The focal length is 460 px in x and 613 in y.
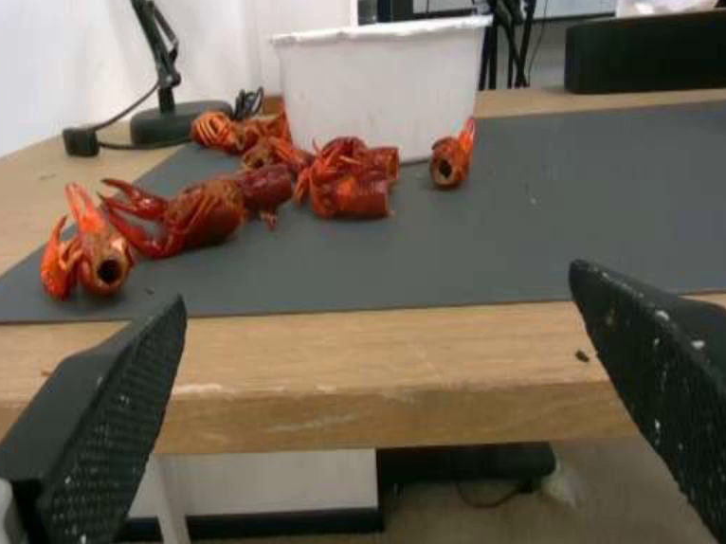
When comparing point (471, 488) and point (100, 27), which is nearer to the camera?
point (100, 27)

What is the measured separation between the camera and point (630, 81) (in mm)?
670

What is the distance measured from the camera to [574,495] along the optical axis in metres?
1.170

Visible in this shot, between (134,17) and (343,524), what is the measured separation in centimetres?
92.2

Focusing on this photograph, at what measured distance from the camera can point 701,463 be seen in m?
0.079

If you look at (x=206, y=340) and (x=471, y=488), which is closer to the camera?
(x=206, y=340)

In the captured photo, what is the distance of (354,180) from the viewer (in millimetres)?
311

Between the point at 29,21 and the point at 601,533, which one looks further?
the point at 601,533

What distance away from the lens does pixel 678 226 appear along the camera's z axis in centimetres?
27.2

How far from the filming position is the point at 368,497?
1.108 meters

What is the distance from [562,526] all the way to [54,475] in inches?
48.36

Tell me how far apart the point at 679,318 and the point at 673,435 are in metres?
0.016

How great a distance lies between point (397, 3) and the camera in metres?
0.891

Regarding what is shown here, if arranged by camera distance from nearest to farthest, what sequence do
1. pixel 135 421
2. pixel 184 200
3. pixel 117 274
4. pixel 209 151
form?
pixel 135 421 → pixel 117 274 → pixel 184 200 → pixel 209 151

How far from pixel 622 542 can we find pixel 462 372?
1.123 m

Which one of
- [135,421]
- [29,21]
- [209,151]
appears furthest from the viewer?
[29,21]

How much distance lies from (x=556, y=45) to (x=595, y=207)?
273.2 cm

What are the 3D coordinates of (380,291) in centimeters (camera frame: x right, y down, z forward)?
(0.8, 0.7, 23.2)

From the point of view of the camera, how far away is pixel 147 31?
2.079ft

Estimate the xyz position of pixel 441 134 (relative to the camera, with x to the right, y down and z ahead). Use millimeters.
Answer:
(70, -93, 420)

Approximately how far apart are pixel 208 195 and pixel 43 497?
0.760 feet

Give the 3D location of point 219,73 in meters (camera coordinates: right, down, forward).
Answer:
(-0.252, -0.261, 0.788)

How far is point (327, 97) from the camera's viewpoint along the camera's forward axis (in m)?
0.404
